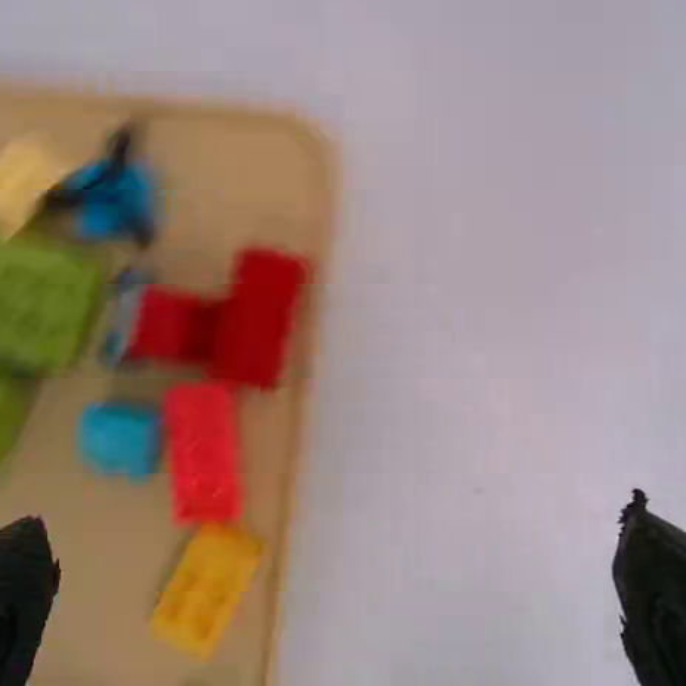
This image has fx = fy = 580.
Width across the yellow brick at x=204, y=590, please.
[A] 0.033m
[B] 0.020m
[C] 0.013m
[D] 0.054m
A
